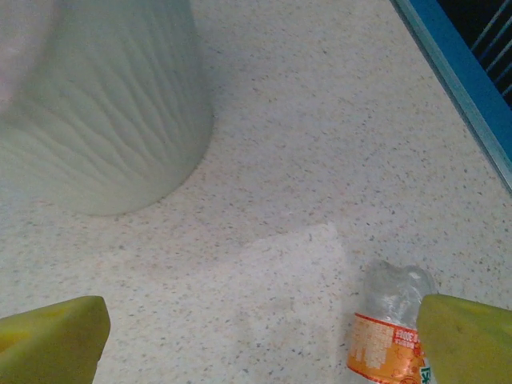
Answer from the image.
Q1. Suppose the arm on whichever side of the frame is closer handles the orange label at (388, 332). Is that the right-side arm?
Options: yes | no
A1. yes

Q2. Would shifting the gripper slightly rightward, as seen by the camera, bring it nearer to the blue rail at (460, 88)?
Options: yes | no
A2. yes

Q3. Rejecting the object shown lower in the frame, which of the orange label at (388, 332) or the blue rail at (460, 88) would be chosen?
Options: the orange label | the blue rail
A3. the blue rail

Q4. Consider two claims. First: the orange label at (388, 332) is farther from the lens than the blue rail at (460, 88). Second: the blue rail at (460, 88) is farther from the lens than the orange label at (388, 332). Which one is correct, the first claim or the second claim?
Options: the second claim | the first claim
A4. the second claim

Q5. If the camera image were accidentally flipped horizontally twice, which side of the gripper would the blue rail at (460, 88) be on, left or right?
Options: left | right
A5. right

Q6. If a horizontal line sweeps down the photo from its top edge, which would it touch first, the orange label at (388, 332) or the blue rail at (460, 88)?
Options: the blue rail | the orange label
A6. the blue rail

